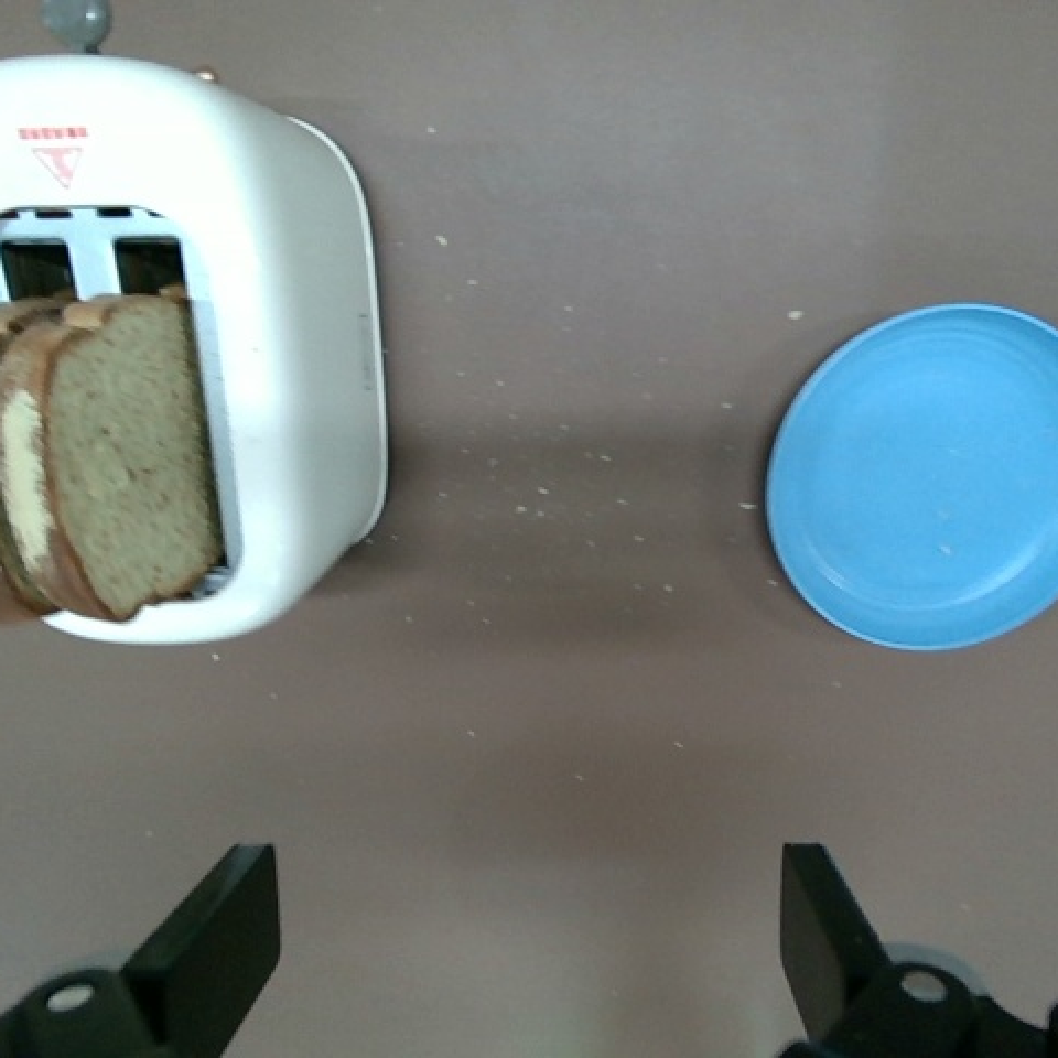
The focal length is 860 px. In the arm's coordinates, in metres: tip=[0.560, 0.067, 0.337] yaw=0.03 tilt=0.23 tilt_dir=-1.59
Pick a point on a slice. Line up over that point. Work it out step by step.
Slice: at (98, 417)
Spot straight below the gripper: (573, 456)
Gap right in the image ≈ -0.147 m
Gap up in the image ≈ 0.065 m
Image right, in the arm's axes = (cos(yaw), sin(yaw)) = (cos(0.03), sin(0.03)) = (1.000, 0.030)
Image up, in the arm's axes = (-sin(yaw), cos(yaw)) = (-0.030, 1.000)
Move = gap right × image right + gap up × image up = -0.147 × (1.000, 0.030) + 0.065 × (-0.030, 1.000) = (-0.149, 0.061) m
New position = tip + move = (0.560, 0.067) + (-0.149, 0.061) = (0.411, 0.128) m
Distance to move = √((-0.149)² + 0.061²) = 0.161 m
Lined up already (within 0.02 m)? 0.161 ≥ 0.02, so no
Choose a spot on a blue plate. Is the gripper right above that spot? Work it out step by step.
Blue plate: at (944, 483)
Spot straight below the gripper: (573, 456)
Gap right in the image ≈ 0.215 m
Gap up in the image ≈ -0.018 m
Image right, in the arm's axes = (cos(yaw), sin(yaw)) = (cos(0.03), sin(0.03)) = (1.000, 0.030)
Image up, in the arm's axes = (-sin(yaw), cos(yaw)) = (-0.030, 1.000)
Move = gap right × image right + gap up × image up = 0.215 × (1.000, 0.030) + (-0.018) × (-0.030, 1.000) = (0.216, -0.012) m
New position = tip + move = (0.560, 0.067) + (0.216, -0.012) = (0.776, 0.055) m
Distance to move = √(0.216² + (-0.012)²) = 0.216 m
Lined up (within 0.02 m)? 0.216 ≥ 0.02, so no
